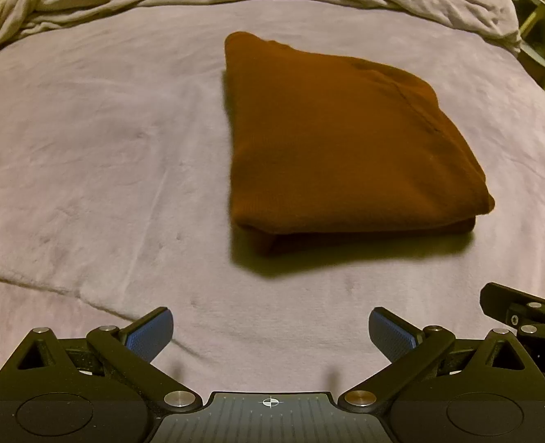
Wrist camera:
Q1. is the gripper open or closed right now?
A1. it's open

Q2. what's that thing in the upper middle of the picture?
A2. a folded rust-brown piece of cloth

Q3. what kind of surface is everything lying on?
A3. a pale, slightly wrinkled fabric cover

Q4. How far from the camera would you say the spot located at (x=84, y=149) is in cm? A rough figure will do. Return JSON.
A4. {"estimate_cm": 28}

